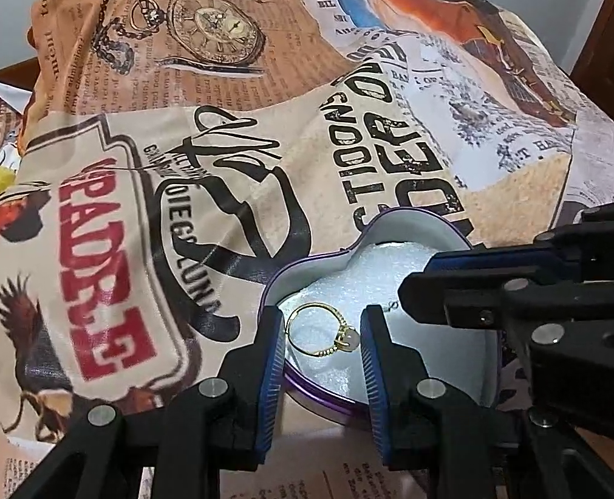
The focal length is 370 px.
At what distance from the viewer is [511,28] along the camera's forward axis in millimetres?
470

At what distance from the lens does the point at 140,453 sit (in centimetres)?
6.6

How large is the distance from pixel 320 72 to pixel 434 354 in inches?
14.26

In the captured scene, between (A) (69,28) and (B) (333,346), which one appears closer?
(B) (333,346)

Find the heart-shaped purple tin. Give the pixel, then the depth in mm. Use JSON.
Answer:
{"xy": [324, 395], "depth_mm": 130}

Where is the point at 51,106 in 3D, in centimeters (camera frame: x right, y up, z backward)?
(-25.4, 13.4, -28.5)

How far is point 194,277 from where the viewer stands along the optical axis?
0.18m

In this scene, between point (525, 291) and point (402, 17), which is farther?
point (402, 17)

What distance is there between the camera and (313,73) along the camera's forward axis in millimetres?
401

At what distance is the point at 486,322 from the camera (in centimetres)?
9.4

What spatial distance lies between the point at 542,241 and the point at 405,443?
84mm

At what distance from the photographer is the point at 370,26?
478 millimetres

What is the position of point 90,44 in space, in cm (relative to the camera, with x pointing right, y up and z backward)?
(-23.3, 21.1, -30.2)

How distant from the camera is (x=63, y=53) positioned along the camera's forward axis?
30.2 centimetres

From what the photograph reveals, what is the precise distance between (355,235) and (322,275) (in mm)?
45

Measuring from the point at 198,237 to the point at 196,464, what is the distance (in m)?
0.14

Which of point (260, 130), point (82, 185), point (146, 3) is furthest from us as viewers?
point (146, 3)

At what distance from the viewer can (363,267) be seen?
0.17 metres

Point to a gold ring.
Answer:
(321, 332)
